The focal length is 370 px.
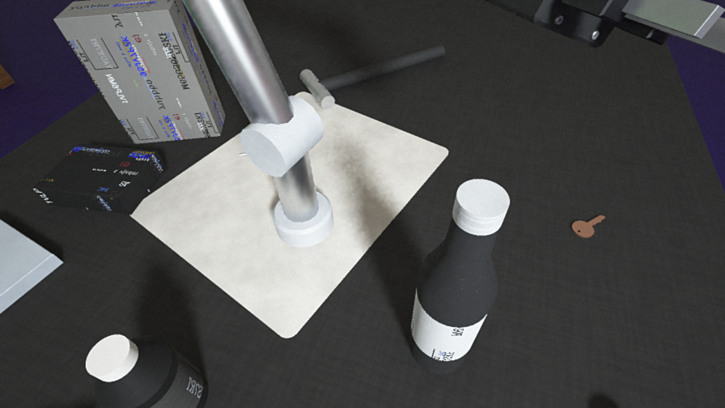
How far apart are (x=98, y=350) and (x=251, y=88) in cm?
24.0

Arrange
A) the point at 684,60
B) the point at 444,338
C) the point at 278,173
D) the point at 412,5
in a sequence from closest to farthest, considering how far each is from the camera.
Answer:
the point at 444,338 < the point at 278,173 < the point at 412,5 < the point at 684,60

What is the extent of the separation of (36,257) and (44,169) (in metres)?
0.218

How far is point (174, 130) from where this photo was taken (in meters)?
0.620

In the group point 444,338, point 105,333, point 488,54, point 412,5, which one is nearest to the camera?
point 444,338

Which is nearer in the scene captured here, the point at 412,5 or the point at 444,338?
the point at 444,338

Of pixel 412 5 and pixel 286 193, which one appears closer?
pixel 286 193

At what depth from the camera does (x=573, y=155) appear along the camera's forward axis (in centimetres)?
57.1

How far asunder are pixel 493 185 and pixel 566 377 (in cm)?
26.1

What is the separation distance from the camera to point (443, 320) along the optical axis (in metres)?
0.278

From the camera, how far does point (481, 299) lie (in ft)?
0.850

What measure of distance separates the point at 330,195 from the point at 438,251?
293 mm

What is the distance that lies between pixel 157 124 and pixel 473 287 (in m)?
0.579

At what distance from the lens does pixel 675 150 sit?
1.864ft

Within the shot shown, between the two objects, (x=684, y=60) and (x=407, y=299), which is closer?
(x=407, y=299)

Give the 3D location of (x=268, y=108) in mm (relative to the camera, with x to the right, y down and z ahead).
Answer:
(-88, -89, 342)

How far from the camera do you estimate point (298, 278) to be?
1.458 feet

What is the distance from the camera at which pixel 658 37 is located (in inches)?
7.60

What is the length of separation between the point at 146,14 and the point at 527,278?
589 mm

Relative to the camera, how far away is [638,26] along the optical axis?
0.639ft

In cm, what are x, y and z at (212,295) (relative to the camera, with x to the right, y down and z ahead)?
(-17.8, 10.9, 43.5)

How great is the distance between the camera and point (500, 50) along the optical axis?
799 mm

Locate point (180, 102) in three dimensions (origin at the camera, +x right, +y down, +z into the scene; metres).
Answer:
(-0.289, -0.161, 0.582)
